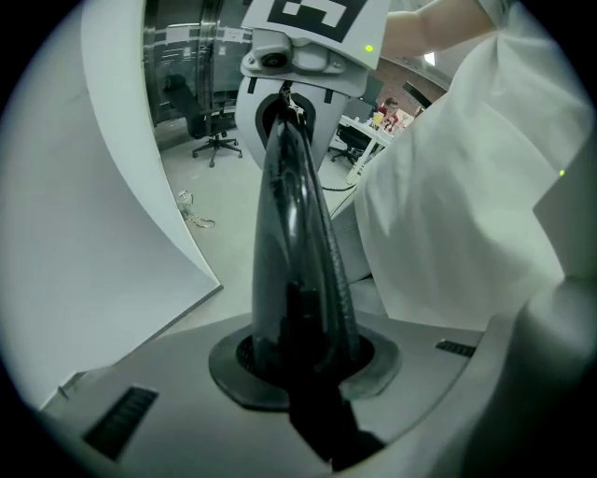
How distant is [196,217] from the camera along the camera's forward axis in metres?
1.095

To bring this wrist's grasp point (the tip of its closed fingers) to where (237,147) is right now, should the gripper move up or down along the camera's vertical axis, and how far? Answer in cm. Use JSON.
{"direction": "up", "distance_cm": 134.9}

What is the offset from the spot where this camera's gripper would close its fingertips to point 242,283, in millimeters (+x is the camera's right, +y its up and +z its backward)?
(-423, -283, -826)

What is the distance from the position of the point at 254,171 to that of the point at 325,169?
1.013 m

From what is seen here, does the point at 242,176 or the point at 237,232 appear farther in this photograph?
the point at 242,176

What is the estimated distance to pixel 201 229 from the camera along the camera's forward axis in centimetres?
106.4

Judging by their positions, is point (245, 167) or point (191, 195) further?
point (245, 167)

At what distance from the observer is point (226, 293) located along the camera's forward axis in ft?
2.811

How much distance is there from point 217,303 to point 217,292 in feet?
0.250

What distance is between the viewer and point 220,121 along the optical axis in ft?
3.872

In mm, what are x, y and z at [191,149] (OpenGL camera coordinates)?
(-1541, 1227, -1523)

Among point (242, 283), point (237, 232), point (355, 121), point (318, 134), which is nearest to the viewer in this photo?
point (318, 134)

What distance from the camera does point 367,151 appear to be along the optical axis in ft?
4.850

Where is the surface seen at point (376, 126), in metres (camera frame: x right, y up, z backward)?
(0.894, 1.294, -1.295)

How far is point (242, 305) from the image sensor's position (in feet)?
2.779

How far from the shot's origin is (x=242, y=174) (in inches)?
59.08

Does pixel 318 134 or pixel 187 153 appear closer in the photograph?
pixel 318 134

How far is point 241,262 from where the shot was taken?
101.7cm

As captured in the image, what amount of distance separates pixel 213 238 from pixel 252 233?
33.0 cm

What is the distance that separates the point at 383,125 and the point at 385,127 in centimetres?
3.3

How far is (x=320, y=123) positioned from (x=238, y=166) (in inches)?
71.08

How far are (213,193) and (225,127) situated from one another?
79.5 centimetres

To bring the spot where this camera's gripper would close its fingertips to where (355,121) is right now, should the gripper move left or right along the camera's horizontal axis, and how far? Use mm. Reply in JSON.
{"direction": "right", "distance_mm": 660}

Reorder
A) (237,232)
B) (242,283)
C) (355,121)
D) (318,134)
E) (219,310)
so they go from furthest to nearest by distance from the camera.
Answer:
(355,121)
(237,232)
(242,283)
(219,310)
(318,134)

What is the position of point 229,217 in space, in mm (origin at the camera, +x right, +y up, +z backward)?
(-641, 164, -1184)

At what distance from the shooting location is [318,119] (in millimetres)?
98

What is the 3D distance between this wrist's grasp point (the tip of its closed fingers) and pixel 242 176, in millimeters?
1687
